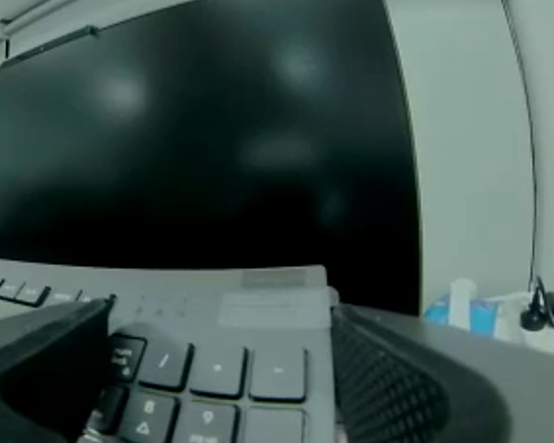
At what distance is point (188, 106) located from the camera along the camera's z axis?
176mm

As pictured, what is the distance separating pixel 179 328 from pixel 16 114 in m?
0.25

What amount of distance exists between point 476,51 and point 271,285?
88.5cm

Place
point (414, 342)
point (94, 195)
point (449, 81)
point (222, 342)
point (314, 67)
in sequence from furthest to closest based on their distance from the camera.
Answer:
1. point (449, 81)
2. point (94, 195)
3. point (314, 67)
4. point (222, 342)
5. point (414, 342)

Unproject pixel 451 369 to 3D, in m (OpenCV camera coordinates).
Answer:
(0.036, 0.031, 0.058)

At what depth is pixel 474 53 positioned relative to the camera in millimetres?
655

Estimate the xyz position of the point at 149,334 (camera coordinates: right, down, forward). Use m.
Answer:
(-0.043, 0.041, 0.098)

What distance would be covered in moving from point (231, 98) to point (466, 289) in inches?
16.44

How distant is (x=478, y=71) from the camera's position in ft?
2.18

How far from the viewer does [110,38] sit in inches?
6.69

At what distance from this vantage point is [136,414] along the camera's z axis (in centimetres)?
7.7

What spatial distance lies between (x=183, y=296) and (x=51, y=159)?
0.599 ft

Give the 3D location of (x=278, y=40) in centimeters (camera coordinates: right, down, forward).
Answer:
(0.5, -11.2, 16.5)

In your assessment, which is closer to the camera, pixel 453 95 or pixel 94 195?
pixel 94 195

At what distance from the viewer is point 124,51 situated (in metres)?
0.17

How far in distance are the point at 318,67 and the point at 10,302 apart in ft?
0.69

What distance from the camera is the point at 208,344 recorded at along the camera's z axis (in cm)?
9.5

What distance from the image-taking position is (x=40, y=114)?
18.4 centimetres

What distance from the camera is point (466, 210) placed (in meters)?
0.75

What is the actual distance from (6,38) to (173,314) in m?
1.50

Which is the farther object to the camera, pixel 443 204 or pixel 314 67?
pixel 443 204

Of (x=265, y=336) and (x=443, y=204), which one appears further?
(x=443, y=204)

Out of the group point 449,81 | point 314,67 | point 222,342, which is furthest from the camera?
point 449,81
